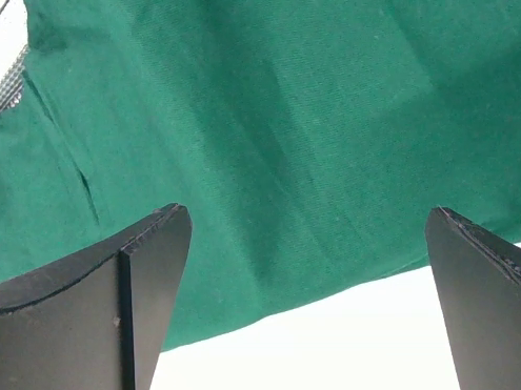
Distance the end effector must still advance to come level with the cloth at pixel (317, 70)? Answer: 10.3 cm
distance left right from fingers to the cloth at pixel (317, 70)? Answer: 0.4 cm to the right
